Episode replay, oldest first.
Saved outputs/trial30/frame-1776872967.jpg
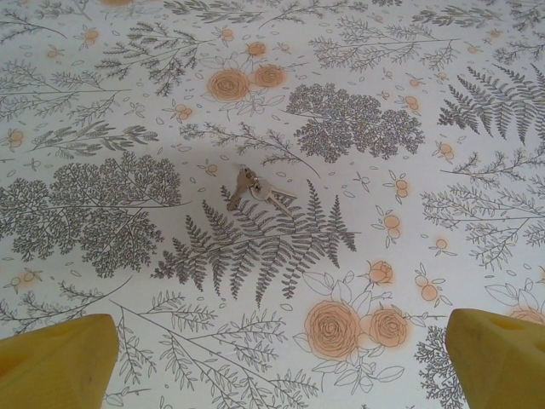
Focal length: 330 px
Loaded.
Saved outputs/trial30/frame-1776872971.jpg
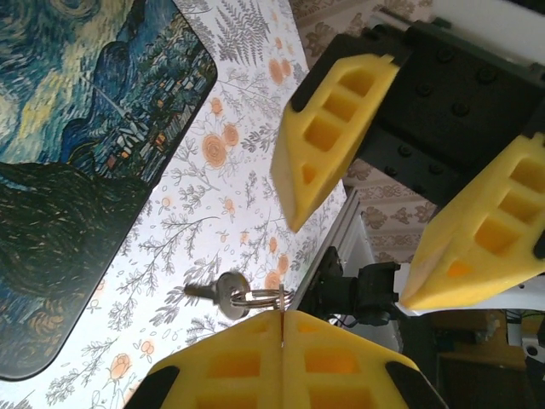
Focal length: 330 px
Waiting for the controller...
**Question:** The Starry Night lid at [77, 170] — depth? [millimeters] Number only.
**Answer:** 170

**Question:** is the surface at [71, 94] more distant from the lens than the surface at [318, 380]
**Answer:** Yes.

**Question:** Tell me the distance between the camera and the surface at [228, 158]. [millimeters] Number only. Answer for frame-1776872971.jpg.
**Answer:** 409

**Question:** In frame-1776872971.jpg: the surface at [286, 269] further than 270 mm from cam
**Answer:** Yes.

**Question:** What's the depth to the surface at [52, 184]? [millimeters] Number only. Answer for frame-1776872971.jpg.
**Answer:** 159

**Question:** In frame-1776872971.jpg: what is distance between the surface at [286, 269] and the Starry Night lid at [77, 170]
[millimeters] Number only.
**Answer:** 370

